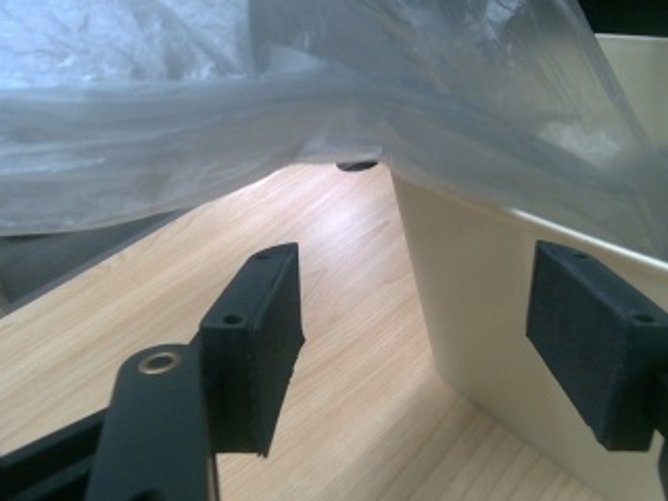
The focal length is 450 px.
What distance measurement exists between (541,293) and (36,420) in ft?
1.08

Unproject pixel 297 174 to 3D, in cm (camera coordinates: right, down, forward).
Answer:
(-3.7, -8.0, 48.2)

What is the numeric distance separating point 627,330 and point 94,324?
37.9 centimetres

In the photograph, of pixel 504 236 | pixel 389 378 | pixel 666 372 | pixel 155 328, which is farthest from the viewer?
pixel 155 328

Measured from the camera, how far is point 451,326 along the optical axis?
8.43 inches

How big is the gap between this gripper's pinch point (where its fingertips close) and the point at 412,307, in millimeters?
197

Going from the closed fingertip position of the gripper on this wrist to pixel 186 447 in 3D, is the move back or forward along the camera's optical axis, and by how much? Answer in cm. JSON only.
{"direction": "back", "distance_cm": 5.9}

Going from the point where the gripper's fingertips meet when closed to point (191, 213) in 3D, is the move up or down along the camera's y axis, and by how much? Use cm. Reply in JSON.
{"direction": "up", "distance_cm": 4.4}

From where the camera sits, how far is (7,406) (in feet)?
1.05

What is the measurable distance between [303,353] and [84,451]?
232mm

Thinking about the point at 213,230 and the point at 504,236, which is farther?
the point at 213,230

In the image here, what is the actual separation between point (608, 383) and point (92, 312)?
38.9 cm

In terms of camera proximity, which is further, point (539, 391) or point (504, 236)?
point (539, 391)

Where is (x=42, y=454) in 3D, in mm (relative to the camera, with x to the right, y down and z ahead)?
(-39, 28, 65)

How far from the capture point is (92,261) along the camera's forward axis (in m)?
1.55

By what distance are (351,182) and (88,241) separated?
1485 millimetres

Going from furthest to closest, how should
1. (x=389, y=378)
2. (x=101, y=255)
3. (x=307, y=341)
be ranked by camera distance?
(x=101, y=255)
(x=307, y=341)
(x=389, y=378)

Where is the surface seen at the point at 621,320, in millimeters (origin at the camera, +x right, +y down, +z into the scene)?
(45, 11, 67)

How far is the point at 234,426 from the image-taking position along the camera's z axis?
7.6cm

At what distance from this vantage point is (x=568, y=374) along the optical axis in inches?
3.26

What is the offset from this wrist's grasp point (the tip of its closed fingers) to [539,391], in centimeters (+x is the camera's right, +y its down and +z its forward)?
(6.8, 5.2, 7.2)

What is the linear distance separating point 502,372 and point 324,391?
11.1 cm

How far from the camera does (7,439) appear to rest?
0.30 metres

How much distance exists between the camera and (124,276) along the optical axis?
1.335 ft

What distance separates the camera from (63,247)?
1.65 m

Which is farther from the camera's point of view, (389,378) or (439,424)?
(389,378)

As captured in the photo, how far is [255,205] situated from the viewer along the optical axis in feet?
1.49
